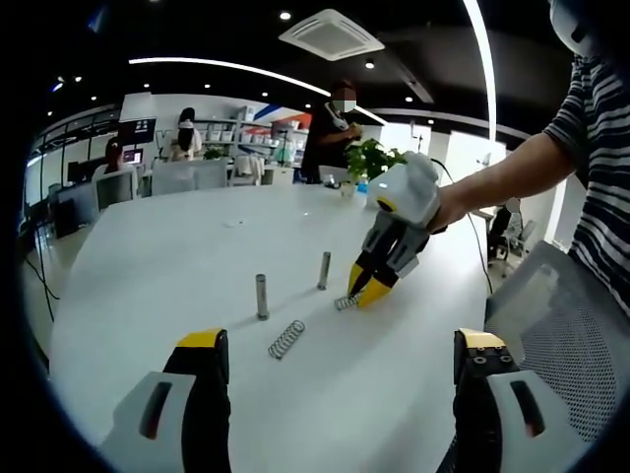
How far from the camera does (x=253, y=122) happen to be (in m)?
3.58

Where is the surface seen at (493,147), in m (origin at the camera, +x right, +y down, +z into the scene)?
(3.154, -1.855, 2.838)

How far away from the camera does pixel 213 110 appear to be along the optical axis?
10.240 ft

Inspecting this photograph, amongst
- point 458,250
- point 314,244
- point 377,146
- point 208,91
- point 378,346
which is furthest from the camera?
point 208,91

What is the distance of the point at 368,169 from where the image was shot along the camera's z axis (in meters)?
0.86

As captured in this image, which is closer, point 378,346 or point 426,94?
point 378,346

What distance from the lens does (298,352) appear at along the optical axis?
0.20m

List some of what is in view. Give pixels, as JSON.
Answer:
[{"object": "black-and-white striped short sleeve", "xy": [568, 120]}]

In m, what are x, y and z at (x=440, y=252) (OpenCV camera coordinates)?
(0.313, 0.030, 0.545)

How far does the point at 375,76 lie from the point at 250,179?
294.7 centimetres

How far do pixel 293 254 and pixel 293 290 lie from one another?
12.0cm

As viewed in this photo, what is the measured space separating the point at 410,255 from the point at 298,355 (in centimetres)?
17.2

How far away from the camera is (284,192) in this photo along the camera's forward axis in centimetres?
107.7

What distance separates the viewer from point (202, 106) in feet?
9.69

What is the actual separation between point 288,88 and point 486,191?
16.286 feet

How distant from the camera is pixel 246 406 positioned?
0.12m

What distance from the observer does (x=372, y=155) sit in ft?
2.72

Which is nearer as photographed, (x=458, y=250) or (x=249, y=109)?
(x=458, y=250)
